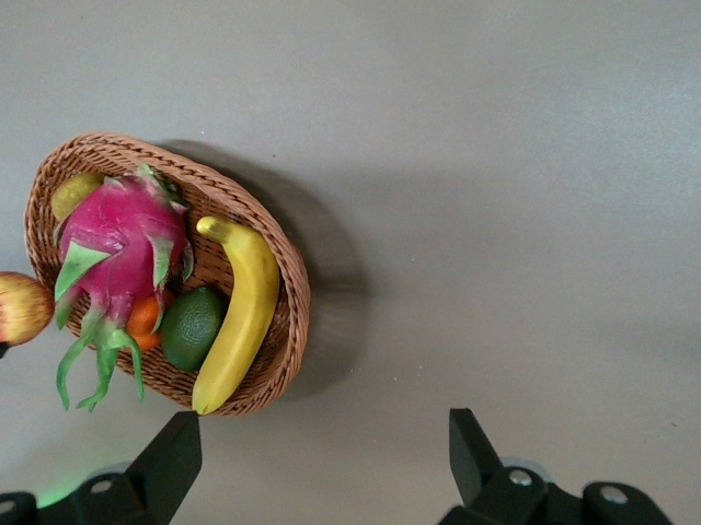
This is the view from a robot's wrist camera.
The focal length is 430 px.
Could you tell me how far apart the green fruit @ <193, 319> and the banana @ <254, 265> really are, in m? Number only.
0.090
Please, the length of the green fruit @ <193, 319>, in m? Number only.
0.083
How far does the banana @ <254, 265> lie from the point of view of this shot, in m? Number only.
0.373
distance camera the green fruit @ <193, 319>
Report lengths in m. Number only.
0.404
